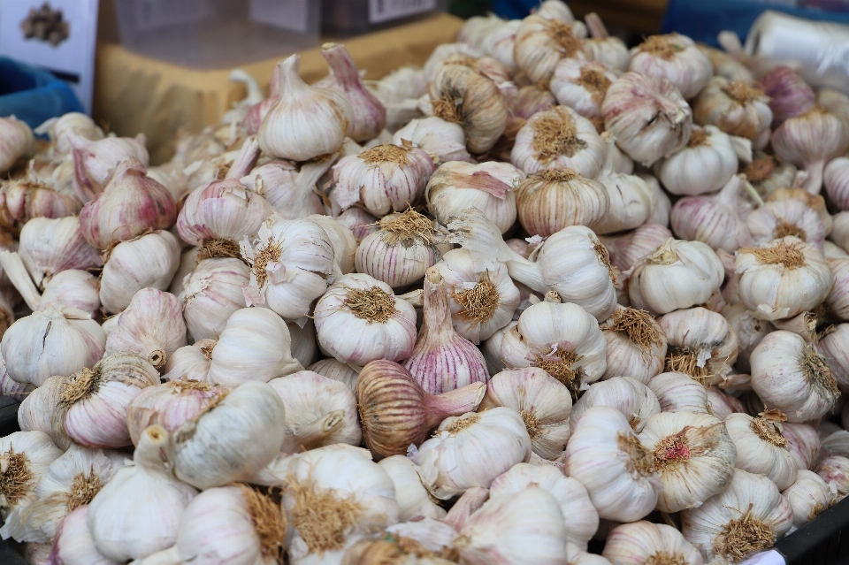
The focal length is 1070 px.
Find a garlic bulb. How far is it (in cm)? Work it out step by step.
Pixel: (404, 407)
Edge pixels: (359, 410), (480, 401)
Size in the image = sqrt((480 - 359)^2 + (410 - 401)^2) = 121 px
Physical size ≈ 6.8 cm
Distance = focal length * physical size / size in the image = 1070 * 6.8 / 121 = 60.1 cm
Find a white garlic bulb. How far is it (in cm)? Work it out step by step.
Pixel: (472, 451)
Edge pixels: (422, 474), (524, 426)
Size in the image = sqrt((524 - 422)^2 + (474 - 426)^2) = 113 px
Physical size ≈ 6.1 cm
Distance = focal length * physical size / size in the image = 1070 * 6.1 / 113 = 57.8 cm
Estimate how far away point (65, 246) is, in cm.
75.1
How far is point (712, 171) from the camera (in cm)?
81.3
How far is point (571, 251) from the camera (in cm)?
67.1
